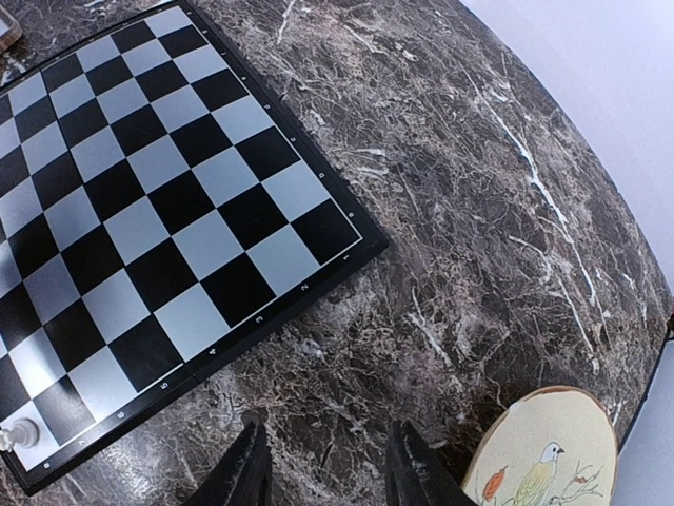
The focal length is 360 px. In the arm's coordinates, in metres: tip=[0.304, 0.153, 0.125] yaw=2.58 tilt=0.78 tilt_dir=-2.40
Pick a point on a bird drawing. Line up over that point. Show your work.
Bird drawing: pixel (534, 487)
Where the gripper would land: (278, 397)
Offset right in the picture ≈ 0.196 m
Offset up in the picture ≈ -0.092 m
Picture right, in the arm's axes = (cos(yaw), sin(yaw)) = (cos(2.58), sin(2.58)) = (-0.846, 0.533)
Picture up, in the arm's axes = (-sin(yaw), cos(yaw)) = (-0.533, -0.846)
Move = offset right * picture right + offset up * picture up = 0.196 * (-0.846, 0.533) + (-0.092) * (-0.533, -0.846) = (-0.117, 0.182) m
Goal = tip + move = (0.304, 0.153) + (-0.117, 0.182) = (0.187, 0.335) m
Length of the move = sqrt((-0.117)^2 + 0.182^2) = 0.216 m
Lined up already (within 0.02 m)? 0.216 >= 0.02, so no
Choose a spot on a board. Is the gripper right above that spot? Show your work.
Board: pixel (176, 218)
Where the gripper would land: (278, 397)
Offset right in the picture ≈ -0.065 m
Offset up in the picture ≈ 0.100 m
Picture right, in the arm's axes = (cos(yaw), sin(yaw)) = (cos(2.58), sin(2.58)) = (-0.846, 0.533)
Picture up, in the arm's axes = (-sin(yaw), cos(yaw)) = (-0.533, -0.846)
Move = offset right * picture right + offset up * picture up = -0.065 * (-0.846, 0.533) + 0.100 * (-0.533, -0.846) = (0.002, -0.119) m
Goal = tip + move = (0.304, 0.153) + (0.002, -0.119) = (0.306, 0.034) m
Length of the move = sqrt(0.002^2 + (-0.119)^2) = 0.119 m
Lined up (within 0.02 m)? 0.119 >= 0.02, so no
